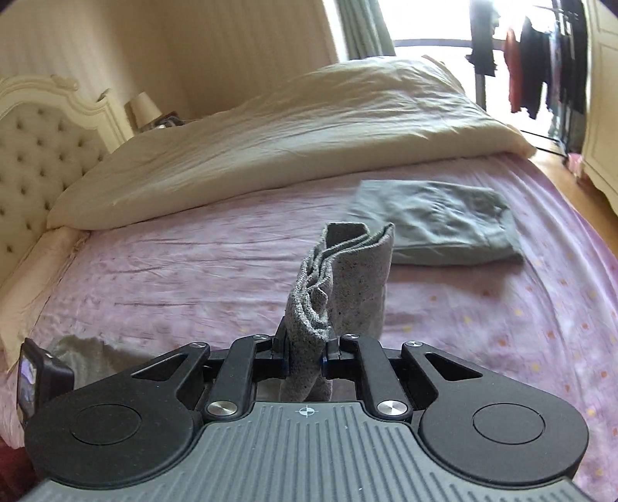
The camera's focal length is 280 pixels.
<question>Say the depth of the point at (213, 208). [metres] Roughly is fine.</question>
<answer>About 0.75 m.</answer>
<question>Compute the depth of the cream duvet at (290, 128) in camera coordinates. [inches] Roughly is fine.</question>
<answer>35 in.</answer>
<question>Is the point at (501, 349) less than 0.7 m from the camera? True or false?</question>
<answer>True.</answer>
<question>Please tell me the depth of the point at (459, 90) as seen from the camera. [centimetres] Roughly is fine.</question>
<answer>It's about 81 cm away.</answer>
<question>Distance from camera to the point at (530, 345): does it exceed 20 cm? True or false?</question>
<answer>True.</answer>
